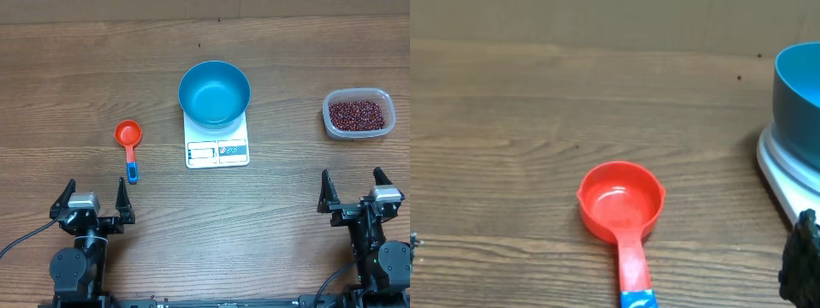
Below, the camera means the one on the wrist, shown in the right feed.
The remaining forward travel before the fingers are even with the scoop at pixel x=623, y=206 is 0.174 meters.
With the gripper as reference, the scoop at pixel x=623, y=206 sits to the right.
